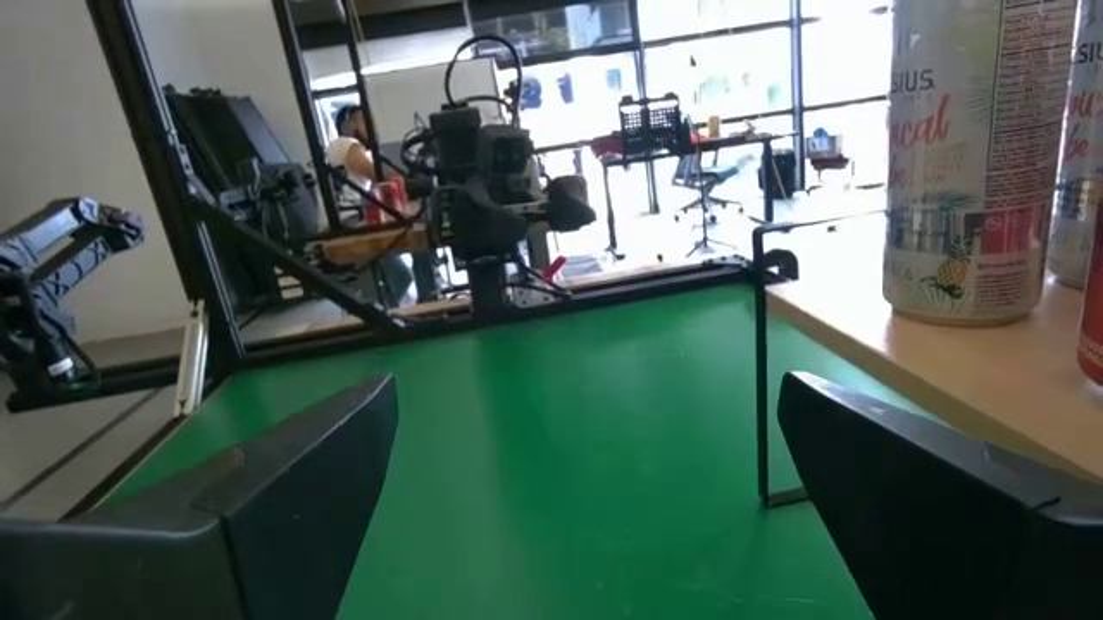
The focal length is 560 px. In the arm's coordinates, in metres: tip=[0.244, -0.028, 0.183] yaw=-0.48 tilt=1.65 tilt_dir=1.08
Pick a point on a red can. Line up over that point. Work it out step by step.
Red can: at (1090, 352)
Where the gripper would land: below the picture
Gap right in the picture ~ 0.152 m
Gap up in the picture ~ 0.060 m
Picture right, in the arm's axes = (cos(yaw), sin(yaw)) = (cos(-0.48), sin(-0.48)) = (0.887, -0.462)
Picture up, in the arm's axes = (-sin(yaw), cos(yaw)) = (0.462, 0.887)
Move = gap right * picture right + gap up * picture up = 0.152 * (0.887, -0.462) + 0.060 * (0.462, 0.887) = (0.163, -0.017) m
Goal = tip + move = (0.244, -0.028) + (0.163, -0.017) = (0.407, -0.045) m
Length of the move = sqrt(0.163**2 + (-0.017)**2) = 0.164 m
Lined up already (within 0.02 m)? 0.164 >= 0.02, so no
